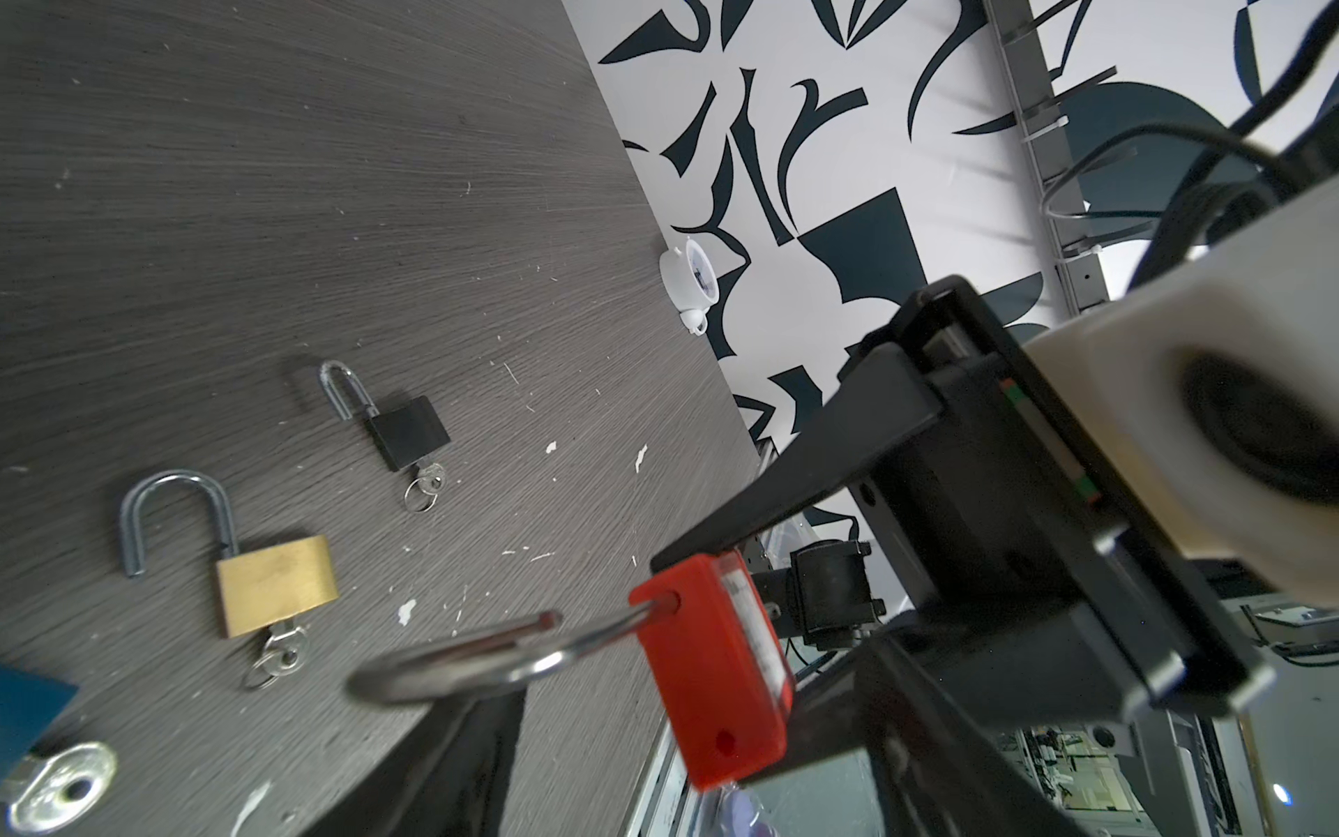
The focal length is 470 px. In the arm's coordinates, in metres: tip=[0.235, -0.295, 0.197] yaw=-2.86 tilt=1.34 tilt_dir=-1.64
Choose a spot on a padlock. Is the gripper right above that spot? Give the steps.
Padlock: at (276, 582)
Spot straight below the gripper: (681, 670)
Gap right in the image ≈ -0.022 m
Gap up in the image ≈ 0.045 m
Image right, in the arm's axes = (cos(yaw), sin(yaw)) = (cos(-2.86), sin(-2.86)) = (-0.961, -0.278)
Image up, in the arm's axes = (-sin(yaw), cos(yaw)) = (0.278, -0.961)
Move = gap right × image right + gap up × image up = -0.022 × (-0.961, -0.278) + 0.045 × (0.278, -0.961) = (0.034, -0.037) m
Target = tip + move = (0.235, -0.295) + (0.034, -0.037) = (0.269, -0.332) m
Length of the move = √(0.034² + (-0.037)²) = 0.050 m
Lined up (within 0.02 m)? 0.050 ≥ 0.02, so no
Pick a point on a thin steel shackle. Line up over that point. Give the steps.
Thin steel shackle: at (132, 507)
Spot straight below the gripper: (681, 670)
Gap right in the image ≈ -0.070 m
Gap up in the image ≈ 0.057 m
Image right, in the arm's axes = (cos(yaw), sin(yaw)) = (cos(-2.86), sin(-2.86)) = (-0.961, -0.278)
Image up, in the arm's axes = (-sin(yaw), cos(yaw)) = (0.278, -0.961)
Move = gap right × image right + gap up × image up = -0.070 × (-0.961, -0.278) + 0.057 × (0.278, -0.961) = (0.083, -0.035) m
Target = tip + move = (0.235, -0.295) + (0.083, -0.035) = (0.318, -0.330) m
Length of the move = √(0.083² + (-0.035)²) = 0.090 m
Lined up to begin with (within 0.02 m)? 0.090 ≥ 0.02, so no
